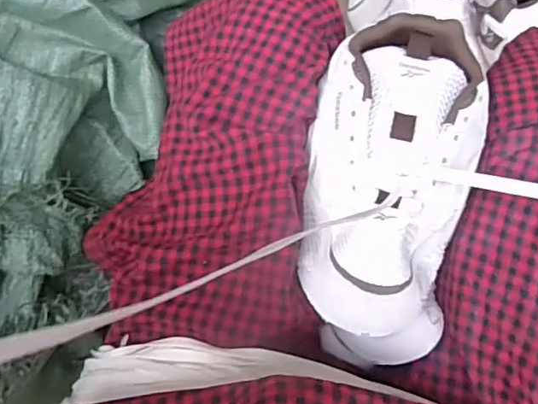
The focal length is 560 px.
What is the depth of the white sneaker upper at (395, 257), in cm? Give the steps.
Edges: (425, 17), (348, 364)
Physical span ~ 24.8 cm
Span in the image = sqrt((425 - 348)**2 + (364 - 17)**2) = 355 px
Distance from the camera = focal length * physical span / span in the image = 560 * 24.8 / 355 = 39.1 cm
